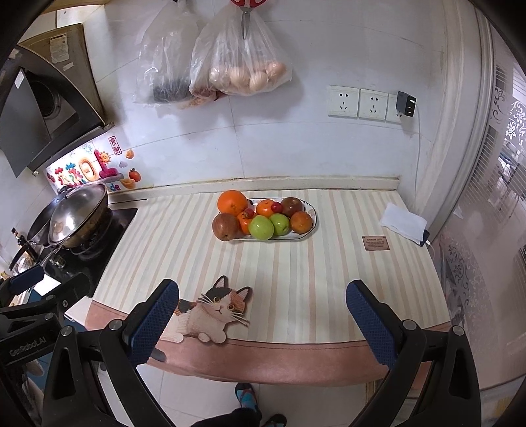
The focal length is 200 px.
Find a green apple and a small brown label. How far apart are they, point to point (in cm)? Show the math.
Green apple: at (260, 227), depth ≈ 47.6 cm
Small brown label: at (371, 242), depth ≈ 48.4 cm
Offset across the image ≈ 29.9 cm
Depth offset = 48.4 − 47.6 = 0.8 cm
Distance = √(offset across the image² + depth offset²) = √(29.9² + 0.8²) = 29.9 cm
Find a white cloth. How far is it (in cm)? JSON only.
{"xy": [398, 220], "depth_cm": 50.2}
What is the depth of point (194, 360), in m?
0.330
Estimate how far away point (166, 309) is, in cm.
9.5
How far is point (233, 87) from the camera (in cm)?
38.1
